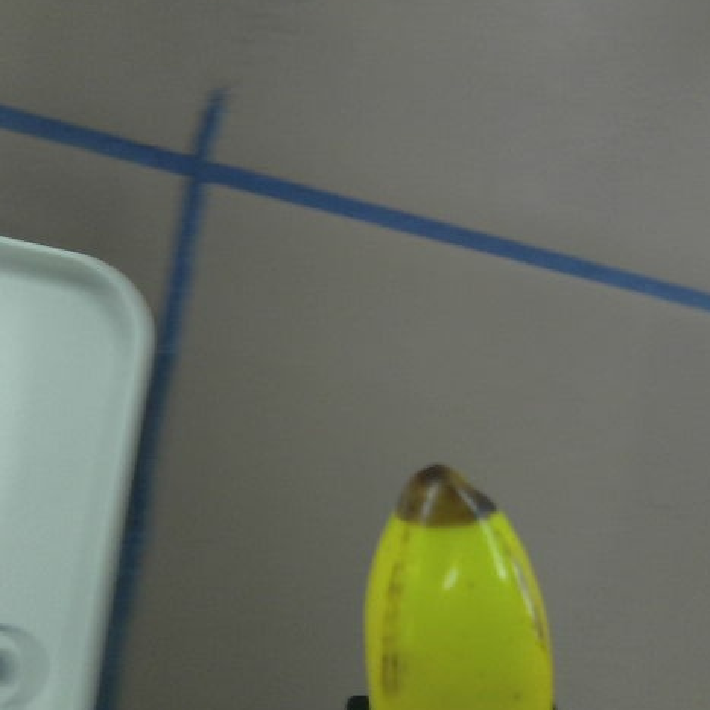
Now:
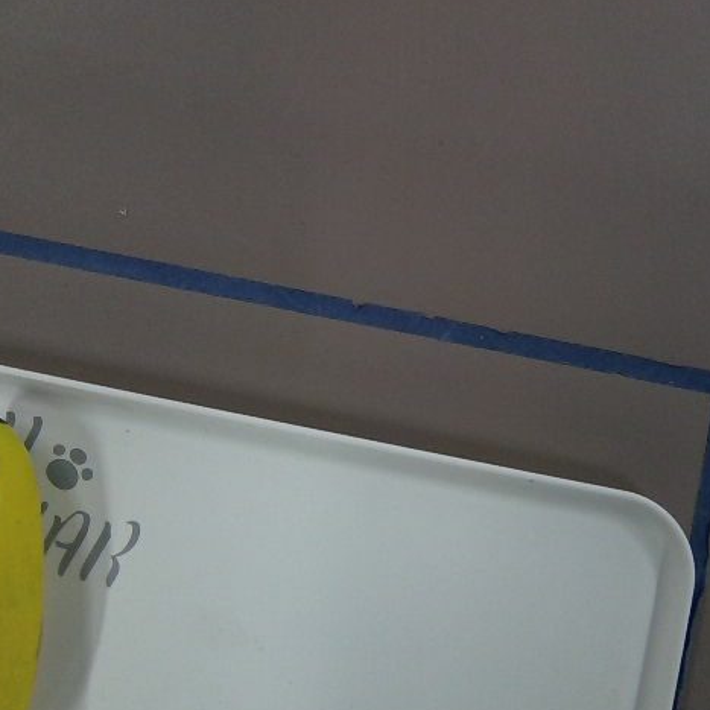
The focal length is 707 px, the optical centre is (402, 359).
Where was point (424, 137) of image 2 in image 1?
out of view
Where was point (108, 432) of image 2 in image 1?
out of view
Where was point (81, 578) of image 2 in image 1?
out of view
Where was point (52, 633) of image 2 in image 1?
out of view
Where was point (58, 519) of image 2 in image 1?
out of view
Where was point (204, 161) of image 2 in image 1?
out of view
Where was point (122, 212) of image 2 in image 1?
out of view
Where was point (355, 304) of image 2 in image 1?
out of view
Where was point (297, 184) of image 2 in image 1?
out of view
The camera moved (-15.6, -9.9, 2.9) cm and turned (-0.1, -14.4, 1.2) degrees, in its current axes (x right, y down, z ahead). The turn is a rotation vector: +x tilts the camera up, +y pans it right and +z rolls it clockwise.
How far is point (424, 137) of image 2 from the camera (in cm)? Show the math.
In image 1: out of view, so can't triangulate
Depth by eye ~ 31.4 cm
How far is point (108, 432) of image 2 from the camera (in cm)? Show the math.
In image 1: out of view, so can't triangulate
Depth by eye ~ 30.6 cm
